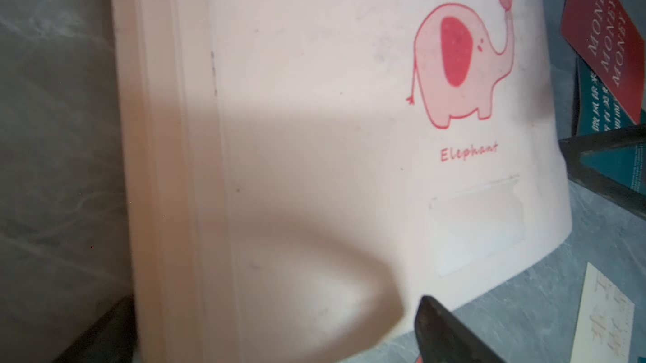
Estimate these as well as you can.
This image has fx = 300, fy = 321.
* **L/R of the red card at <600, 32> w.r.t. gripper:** right
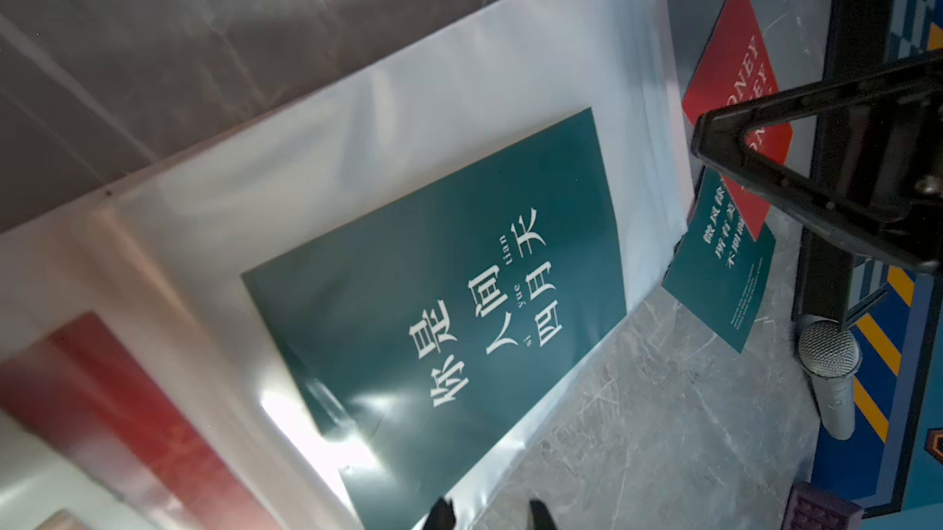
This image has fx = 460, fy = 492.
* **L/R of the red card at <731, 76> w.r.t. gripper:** right
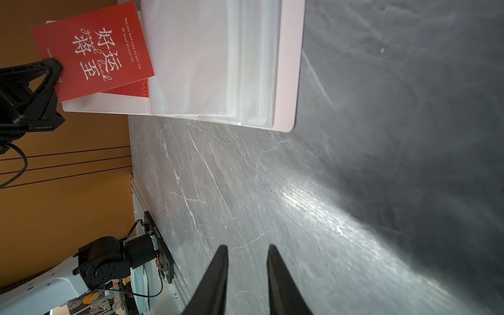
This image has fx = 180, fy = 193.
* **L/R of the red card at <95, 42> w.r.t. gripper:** left
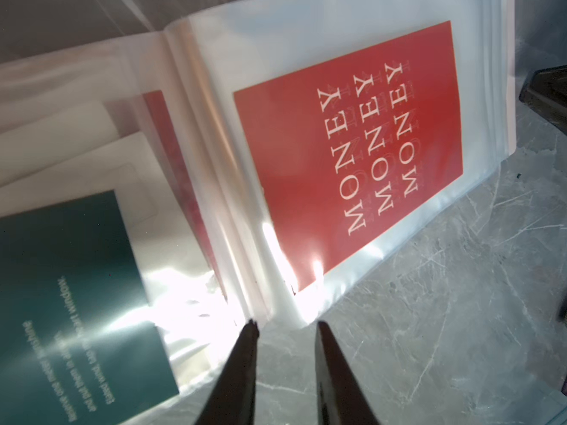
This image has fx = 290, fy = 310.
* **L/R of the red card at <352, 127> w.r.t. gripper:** right
